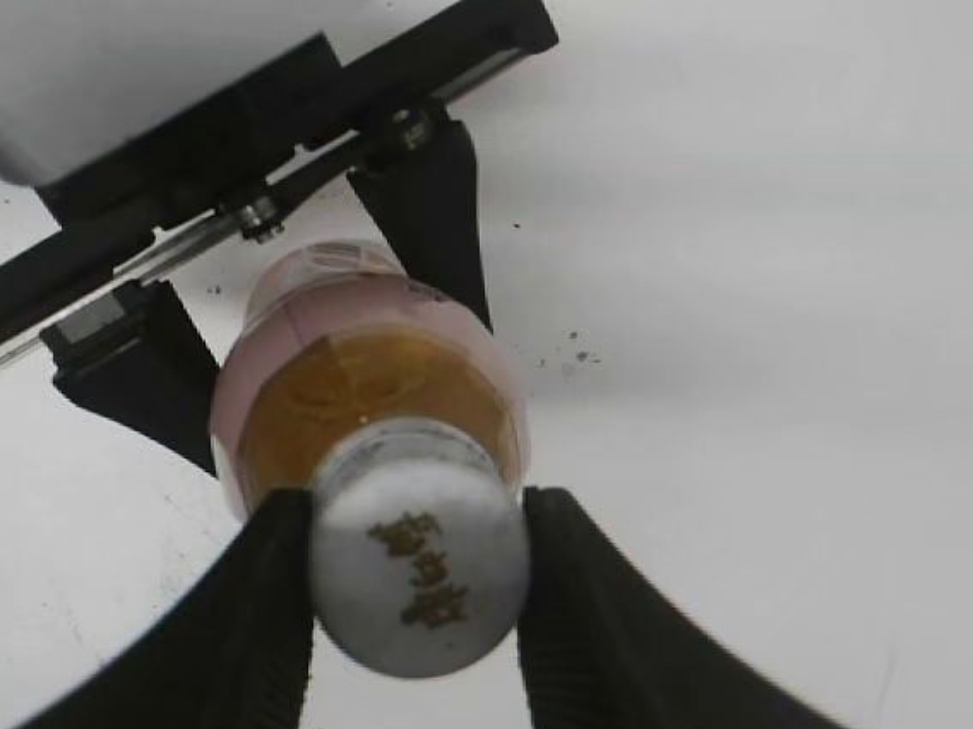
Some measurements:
Operator: How far apart are the fingertips and the cap at (420, 567), in cm?
Robot: 2.2cm
